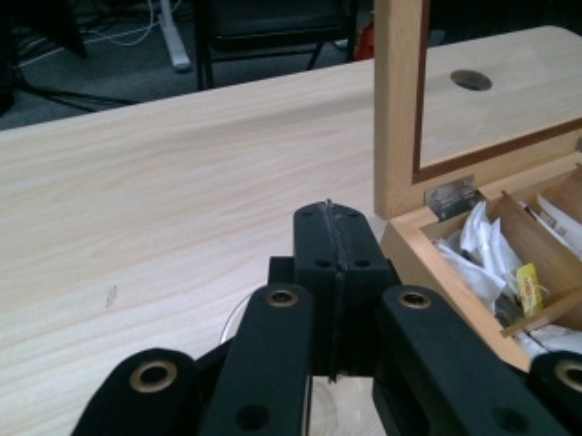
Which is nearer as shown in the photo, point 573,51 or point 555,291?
point 555,291

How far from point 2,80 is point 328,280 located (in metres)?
1.749

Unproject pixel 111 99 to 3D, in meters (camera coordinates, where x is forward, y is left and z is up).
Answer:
(1.522, 0.692, 0.460)

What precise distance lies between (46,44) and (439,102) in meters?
2.077

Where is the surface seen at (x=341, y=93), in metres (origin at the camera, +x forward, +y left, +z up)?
(0.449, -0.057, 0.142)

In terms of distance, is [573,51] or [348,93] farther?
[348,93]

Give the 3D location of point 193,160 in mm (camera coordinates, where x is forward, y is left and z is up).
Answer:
(362, 89, 52)

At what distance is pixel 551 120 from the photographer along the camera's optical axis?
26.2 centimetres

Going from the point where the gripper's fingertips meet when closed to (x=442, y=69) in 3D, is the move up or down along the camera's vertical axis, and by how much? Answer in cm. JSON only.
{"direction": "up", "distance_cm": 8.5}

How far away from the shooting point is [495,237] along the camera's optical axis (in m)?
0.219

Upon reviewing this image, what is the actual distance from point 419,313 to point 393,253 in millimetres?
165

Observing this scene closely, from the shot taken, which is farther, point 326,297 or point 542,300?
point 542,300

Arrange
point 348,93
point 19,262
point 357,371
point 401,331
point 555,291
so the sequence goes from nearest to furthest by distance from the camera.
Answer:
point 401,331 → point 357,371 → point 555,291 → point 19,262 → point 348,93

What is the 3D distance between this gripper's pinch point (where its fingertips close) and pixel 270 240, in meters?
0.193

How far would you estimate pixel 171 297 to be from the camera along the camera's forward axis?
0.270m

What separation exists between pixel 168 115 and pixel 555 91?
33.6 centimetres

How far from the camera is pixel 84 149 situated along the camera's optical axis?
36.5 cm

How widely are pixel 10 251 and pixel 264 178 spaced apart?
202 millimetres

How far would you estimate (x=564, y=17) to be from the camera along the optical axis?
0.232 m

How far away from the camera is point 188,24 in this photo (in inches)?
77.15

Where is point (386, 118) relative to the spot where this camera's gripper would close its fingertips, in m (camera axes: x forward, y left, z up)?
(0.086, -0.038, 0.058)

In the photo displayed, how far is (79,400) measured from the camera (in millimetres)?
224

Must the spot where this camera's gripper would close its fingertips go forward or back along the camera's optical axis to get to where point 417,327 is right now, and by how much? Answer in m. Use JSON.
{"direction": "back", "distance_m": 0.047}

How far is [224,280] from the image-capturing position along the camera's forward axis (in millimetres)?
280

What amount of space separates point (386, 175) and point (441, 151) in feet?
0.126

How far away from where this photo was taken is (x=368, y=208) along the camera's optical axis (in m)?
0.332

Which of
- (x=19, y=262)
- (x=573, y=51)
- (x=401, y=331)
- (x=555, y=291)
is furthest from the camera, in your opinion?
(x=19, y=262)
